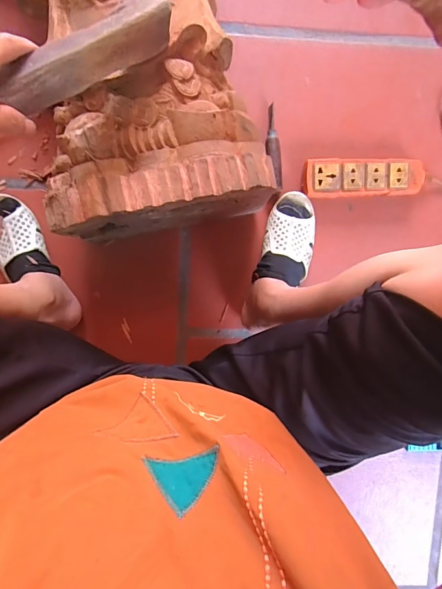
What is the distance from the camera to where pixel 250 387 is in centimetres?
39.4

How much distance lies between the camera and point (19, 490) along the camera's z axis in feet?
0.76

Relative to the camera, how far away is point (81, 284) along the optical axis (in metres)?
0.64

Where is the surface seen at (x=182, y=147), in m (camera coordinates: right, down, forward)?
(-0.045, -0.172, 0.432)

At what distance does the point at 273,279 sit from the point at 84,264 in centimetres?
32.8

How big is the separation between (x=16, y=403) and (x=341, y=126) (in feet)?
2.11

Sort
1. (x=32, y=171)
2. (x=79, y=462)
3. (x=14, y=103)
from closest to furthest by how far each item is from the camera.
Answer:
1. (x=79, y=462)
2. (x=14, y=103)
3. (x=32, y=171)

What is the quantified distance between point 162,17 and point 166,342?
1.565ft

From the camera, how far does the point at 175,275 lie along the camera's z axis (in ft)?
2.18

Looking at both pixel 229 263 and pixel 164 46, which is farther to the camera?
pixel 229 263

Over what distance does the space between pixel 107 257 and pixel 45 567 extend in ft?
1.70

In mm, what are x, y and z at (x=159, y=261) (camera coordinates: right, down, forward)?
(-110, -60, 663)

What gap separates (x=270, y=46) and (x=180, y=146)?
338 mm

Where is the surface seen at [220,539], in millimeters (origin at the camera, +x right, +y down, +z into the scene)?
(-1, 154, 233)

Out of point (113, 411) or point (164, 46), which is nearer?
point (113, 411)

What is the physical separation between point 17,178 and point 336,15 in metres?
0.60

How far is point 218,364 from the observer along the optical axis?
45.1 centimetres

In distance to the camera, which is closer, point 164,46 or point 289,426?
point 289,426

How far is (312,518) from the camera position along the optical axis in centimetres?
25.4

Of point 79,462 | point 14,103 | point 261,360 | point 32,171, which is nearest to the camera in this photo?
point 79,462

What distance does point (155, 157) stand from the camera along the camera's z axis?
0.43 meters

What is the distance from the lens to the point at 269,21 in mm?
615

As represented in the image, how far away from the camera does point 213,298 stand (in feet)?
2.18
